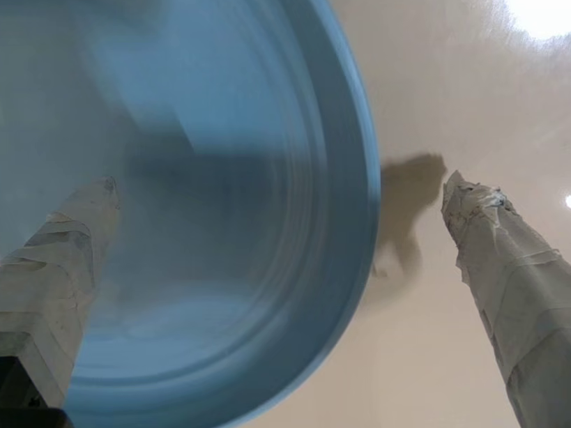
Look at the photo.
I need to know which of point (x=254, y=328) and point (x=244, y=93) is farther from the camera. Answer: point (x=254, y=328)
